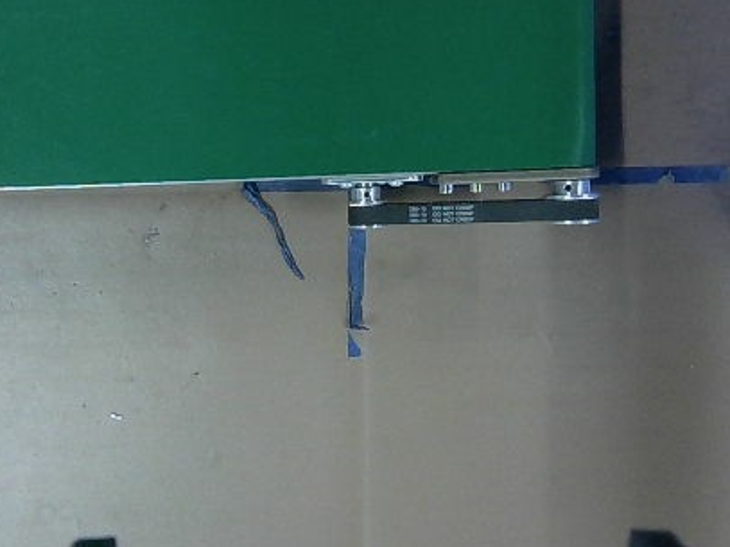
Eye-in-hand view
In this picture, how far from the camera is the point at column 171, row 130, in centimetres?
39.5cm

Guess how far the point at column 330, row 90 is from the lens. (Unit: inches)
15.8in

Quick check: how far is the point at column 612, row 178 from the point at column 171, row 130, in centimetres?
25.2cm

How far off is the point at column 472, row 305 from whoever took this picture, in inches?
19.3in

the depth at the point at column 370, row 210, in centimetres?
43.2cm

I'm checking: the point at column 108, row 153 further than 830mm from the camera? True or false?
false

